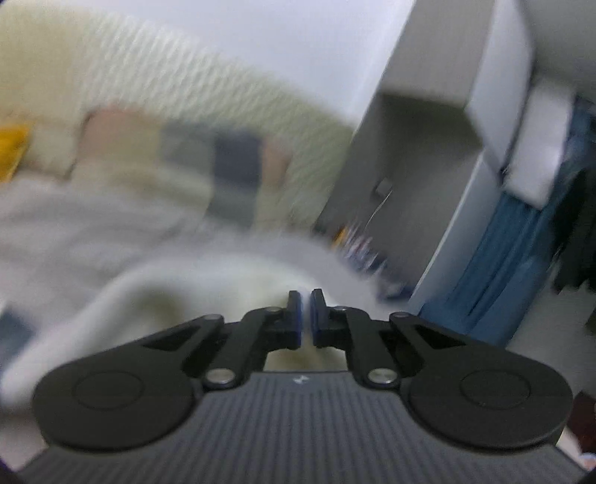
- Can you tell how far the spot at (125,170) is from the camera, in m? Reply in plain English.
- In this image, the depth of the spot at (125,170) is roughly 0.611 meters.
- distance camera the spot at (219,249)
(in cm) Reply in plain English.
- From the viewpoint of this photo, the spot at (219,249) is 62.0 centimeters away.
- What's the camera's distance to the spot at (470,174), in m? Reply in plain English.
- From the lens, the spot at (470,174) is about 1.153 meters away.
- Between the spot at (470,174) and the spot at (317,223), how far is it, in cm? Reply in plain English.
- The distance from the spot at (317,223) to the spot at (470,174) is 81.3 centimeters.
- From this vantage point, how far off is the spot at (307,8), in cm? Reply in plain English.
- The depth of the spot at (307,8) is 91.9 centimeters.
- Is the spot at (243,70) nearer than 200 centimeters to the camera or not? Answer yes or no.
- Yes
